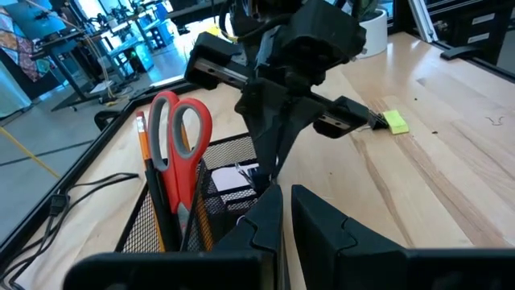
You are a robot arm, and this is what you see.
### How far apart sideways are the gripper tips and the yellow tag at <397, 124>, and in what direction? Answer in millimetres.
Close to 173 mm to the right.

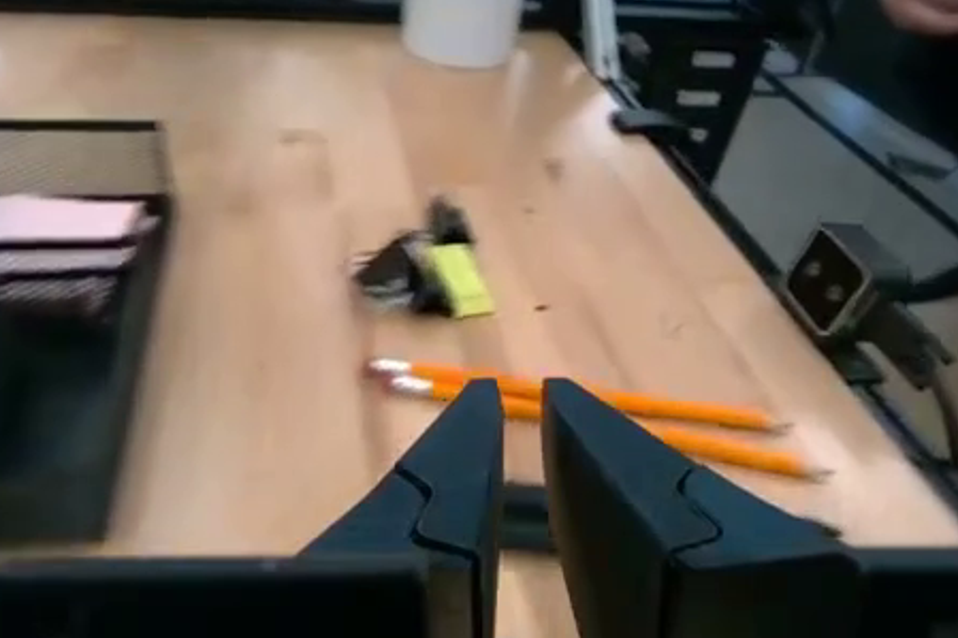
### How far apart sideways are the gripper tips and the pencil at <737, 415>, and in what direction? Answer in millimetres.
Close to 114 mm to the right.

